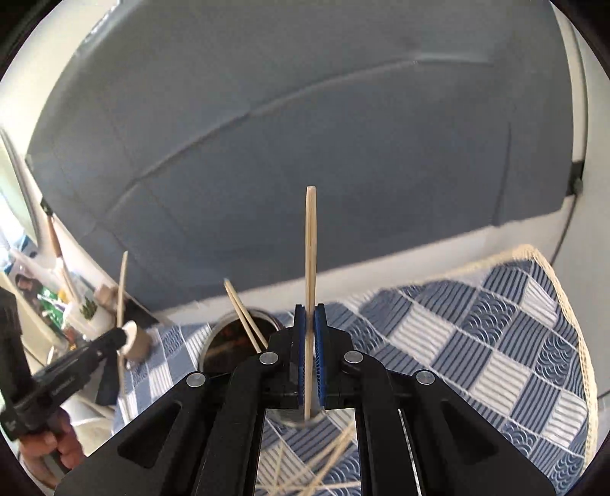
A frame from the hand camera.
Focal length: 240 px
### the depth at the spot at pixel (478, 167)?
approximately 26.5 centimetres

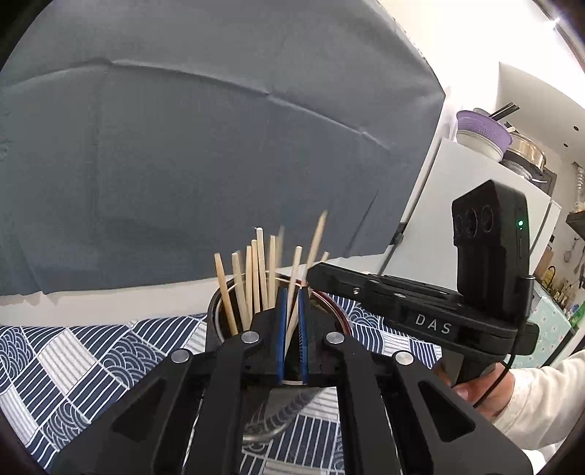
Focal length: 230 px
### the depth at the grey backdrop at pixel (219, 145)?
approximately 25.4 centimetres

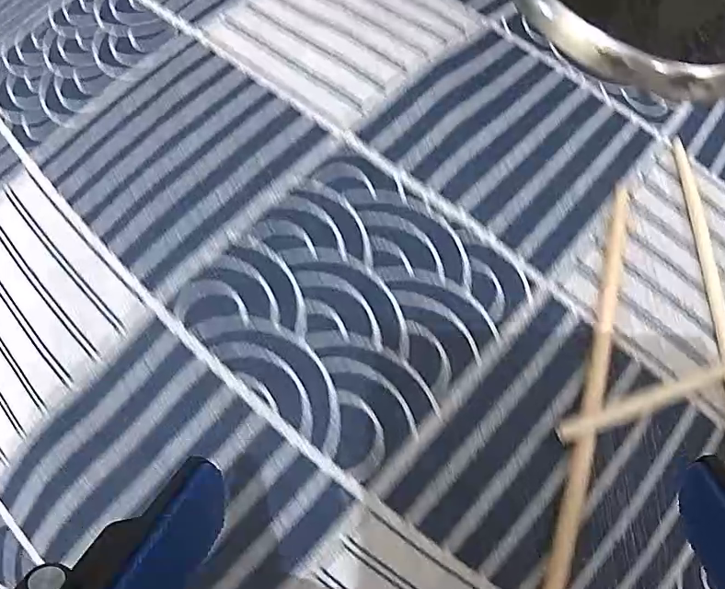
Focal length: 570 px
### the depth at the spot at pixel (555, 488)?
approximately 12.7 centimetres

